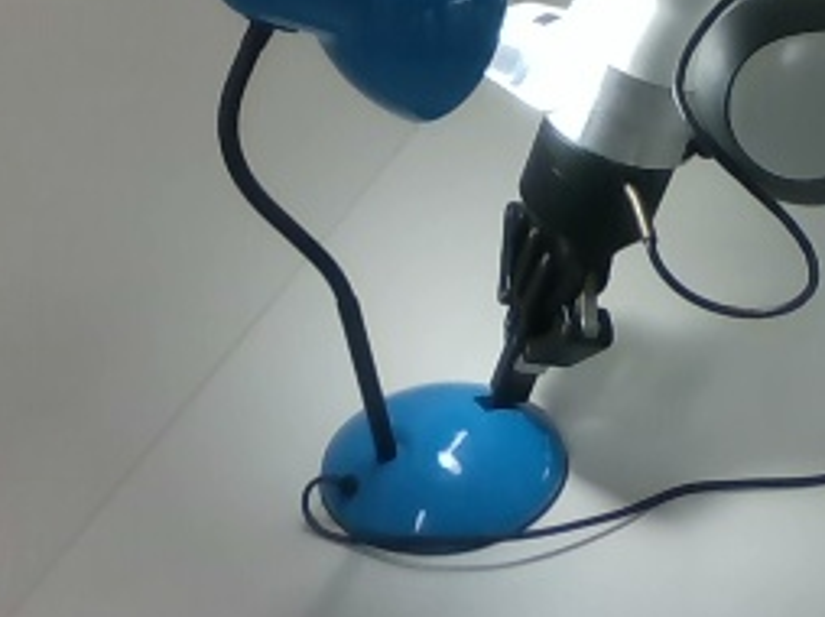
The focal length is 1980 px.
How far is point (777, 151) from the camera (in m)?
0.86
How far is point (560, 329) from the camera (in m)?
1.03
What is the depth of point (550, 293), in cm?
105.3
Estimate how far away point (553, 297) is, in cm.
104.9
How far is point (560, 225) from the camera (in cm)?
101.8
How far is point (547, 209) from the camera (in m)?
1.02
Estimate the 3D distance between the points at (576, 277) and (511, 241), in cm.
8.8
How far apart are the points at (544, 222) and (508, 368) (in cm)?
11.1
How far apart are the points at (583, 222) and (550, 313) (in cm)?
6.9
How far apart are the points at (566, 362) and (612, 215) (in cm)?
9.8
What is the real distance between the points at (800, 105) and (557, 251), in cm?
23.3
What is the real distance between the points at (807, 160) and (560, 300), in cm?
22.1
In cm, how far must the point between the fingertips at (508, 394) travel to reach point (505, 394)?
1.4
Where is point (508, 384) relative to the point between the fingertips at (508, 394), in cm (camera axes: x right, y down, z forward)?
0.1, -0.6, -1.6
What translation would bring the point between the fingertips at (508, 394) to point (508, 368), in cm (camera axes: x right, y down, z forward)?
0.1, -1.5, -2.1
